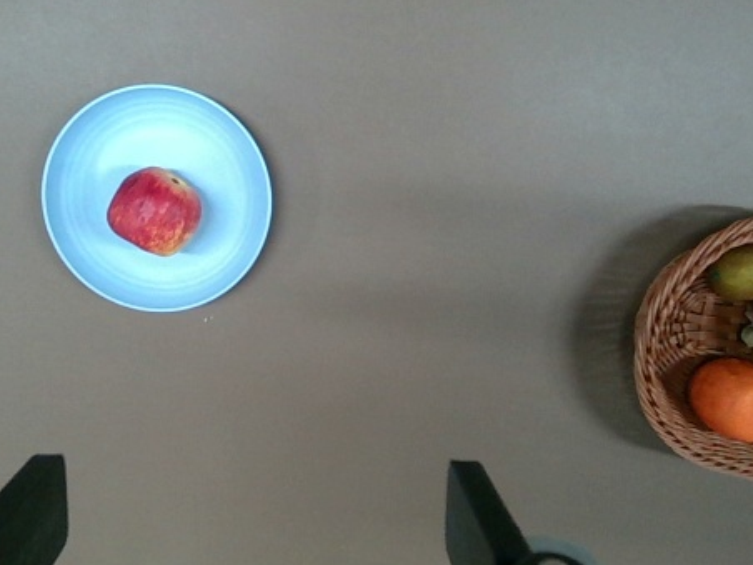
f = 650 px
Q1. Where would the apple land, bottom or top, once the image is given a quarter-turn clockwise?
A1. top

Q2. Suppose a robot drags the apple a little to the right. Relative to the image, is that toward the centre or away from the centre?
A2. toward the centre

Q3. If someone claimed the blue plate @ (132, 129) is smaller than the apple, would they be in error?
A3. yes

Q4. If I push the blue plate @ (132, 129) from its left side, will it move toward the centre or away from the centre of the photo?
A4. toward the centre

